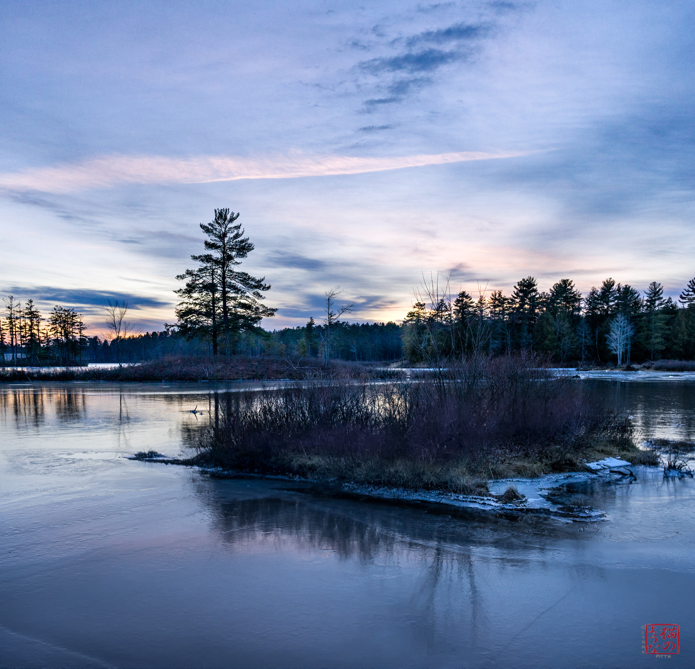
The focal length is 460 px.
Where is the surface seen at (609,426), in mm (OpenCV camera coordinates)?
(8741, 3057, 15438)

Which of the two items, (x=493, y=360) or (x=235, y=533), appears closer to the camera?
(x=235, y=533)

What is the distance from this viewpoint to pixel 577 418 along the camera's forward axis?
14578mm

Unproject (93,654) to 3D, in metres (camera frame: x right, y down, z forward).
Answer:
(-2.60, 3.27, 4.75)

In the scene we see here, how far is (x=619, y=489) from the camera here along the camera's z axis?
1120 cm

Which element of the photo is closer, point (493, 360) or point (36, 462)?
point (36, 462)

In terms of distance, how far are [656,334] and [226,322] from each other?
7023 centimetres

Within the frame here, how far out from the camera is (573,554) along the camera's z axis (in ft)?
23.5

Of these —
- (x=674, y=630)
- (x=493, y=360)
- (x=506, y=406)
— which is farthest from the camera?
(x=493, y=360)

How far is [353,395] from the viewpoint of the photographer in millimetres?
14117

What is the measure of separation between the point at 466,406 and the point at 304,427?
15.5 ft

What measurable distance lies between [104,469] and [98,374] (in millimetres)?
45977

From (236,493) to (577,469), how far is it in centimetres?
919

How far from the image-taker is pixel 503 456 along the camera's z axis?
12.9 metres

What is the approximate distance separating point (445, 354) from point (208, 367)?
3885cm

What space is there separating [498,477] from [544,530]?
3.44 metres

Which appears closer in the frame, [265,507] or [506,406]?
[265,507]

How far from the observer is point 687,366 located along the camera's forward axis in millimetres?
61750

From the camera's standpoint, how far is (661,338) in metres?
77.9

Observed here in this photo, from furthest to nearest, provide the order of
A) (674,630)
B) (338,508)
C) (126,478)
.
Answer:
(126,478)
(338,508)
(674,630)

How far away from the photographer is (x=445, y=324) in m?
15.6

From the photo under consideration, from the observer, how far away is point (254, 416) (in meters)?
14.4

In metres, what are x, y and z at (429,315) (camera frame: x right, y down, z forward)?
(2.40, -0.56, 13.49)
